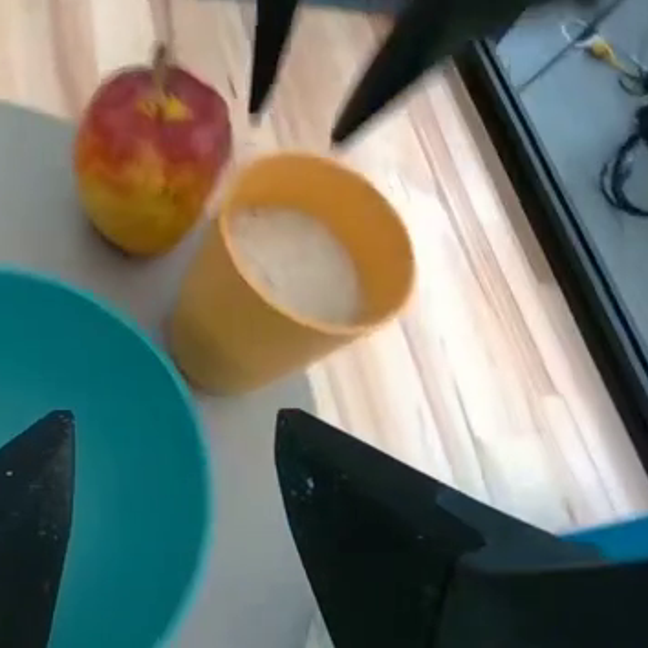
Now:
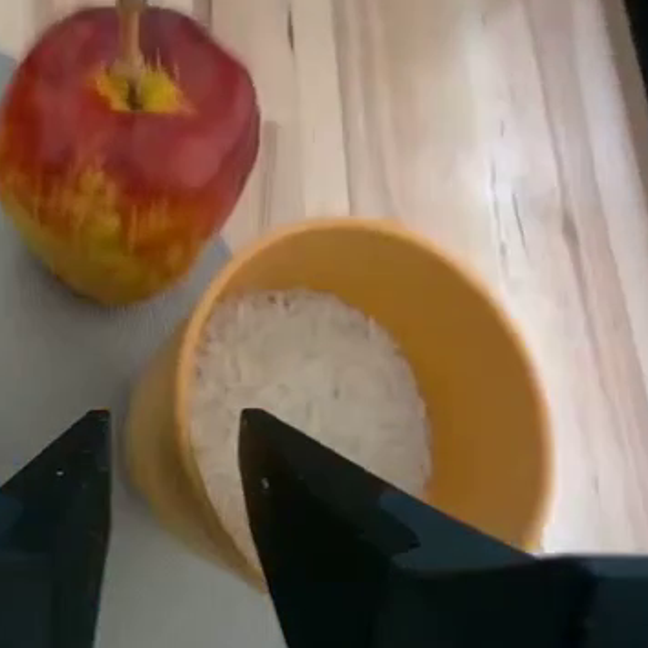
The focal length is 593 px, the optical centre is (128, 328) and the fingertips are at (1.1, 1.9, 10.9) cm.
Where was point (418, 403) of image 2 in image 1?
[347, 260]
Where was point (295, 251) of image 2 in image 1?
[267, 174]
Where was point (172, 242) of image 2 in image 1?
[193, 192]
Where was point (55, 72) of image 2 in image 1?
[115, 105]
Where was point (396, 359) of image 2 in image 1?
[333, 237]
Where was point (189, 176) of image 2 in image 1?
[201, 148]
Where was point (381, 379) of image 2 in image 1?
[324, 249]
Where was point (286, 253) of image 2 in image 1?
[262, 176]
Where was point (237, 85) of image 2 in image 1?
[217, 103]
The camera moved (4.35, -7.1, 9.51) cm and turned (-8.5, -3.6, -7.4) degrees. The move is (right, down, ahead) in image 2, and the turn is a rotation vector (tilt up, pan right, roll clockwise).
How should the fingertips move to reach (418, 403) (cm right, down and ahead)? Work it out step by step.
In image 1: (347, 260)
Lens distortion: small
Without the rotation = (347, 260) rotated by (8.5, 3.6, 7.4) degrees = (410, 199)
Disparity in y = 199 - 403 = -204 px
Pixels from centre = 199 - 328 = -129 px
Depth = (focal length * move down - pixels from centre * move ahead) / disparity = (593 * (-7.1) - (-129) * 9.51) / (-204) = (-4210.3 - (-1226.79)) / (-204) = -2983.51 / (-204) = 14.6 cm
Right of the camera = (x - centre x) * depth / focal length = (418 - 128) * 14.6 / 593 = 7.1 cm
Down from the camera = (y - centre y) * depth / focal length = (403 - 328) * 14.6 / 593 = 1.8 cm
Offset = (right, down, depth) - fingertips = (7.1, 1.8, 14.6) - (1.1, 1.9, 10.9) = (6.0, -0.1, 3.7) cm
Between the fingers? no
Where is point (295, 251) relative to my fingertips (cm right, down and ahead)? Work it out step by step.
In image 1: (267, 174)
Lens distortion: small
Without the rotation = (267, 174) rotated by (8.5, 3.6, 7.4) degrees = (341, 95)
Disparity in y = 95 - 251 = -156 px
Pixels from centre = 95 - 328 = -233 px
Depth = (focal length * move down - pixels from centre * move ahead) / disparity = (593 * (-7.1) - (-233) * 9.51) / (-156) = (-4210.3 - (-2215.83)) / (-156) = -1994.47 / (-156) = 12.8 cm
Right of the camera = (x - centre x) * depth / focal length = (295 - 128) * 12.8 / 593 = 3.6 cm
Down from the camera = (y - centre y) * depth / focal length = (251 - 328) * 12.8 / 593 = -1.7 cm
Offset = (right, down, depth) - fingertips = (3.6, -1.7, 12.8) - (1.1, 1.9, 10.9) = (2.5, -3.6, 1.9) cm
Between the fingers? no
